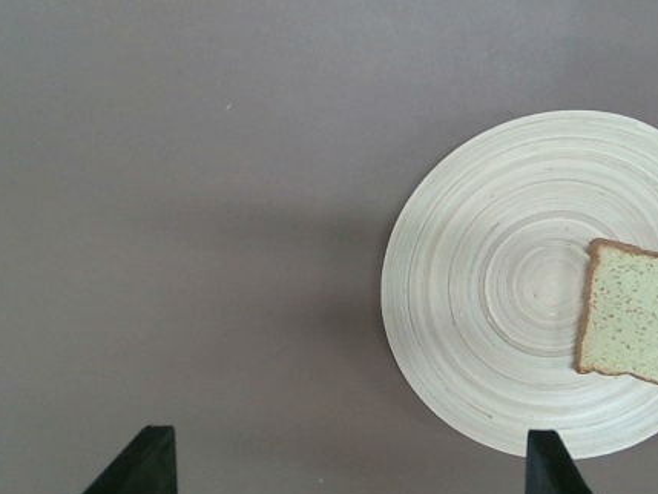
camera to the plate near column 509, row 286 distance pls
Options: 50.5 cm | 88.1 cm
50.5 cm

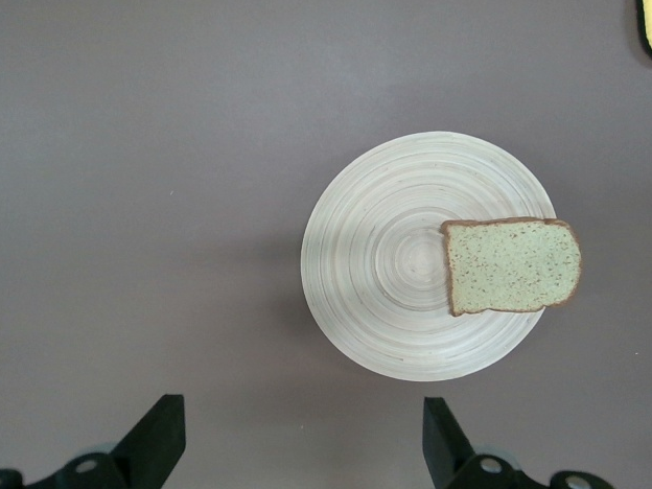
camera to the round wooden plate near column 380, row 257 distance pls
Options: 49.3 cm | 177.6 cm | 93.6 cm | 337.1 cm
49.3 cm

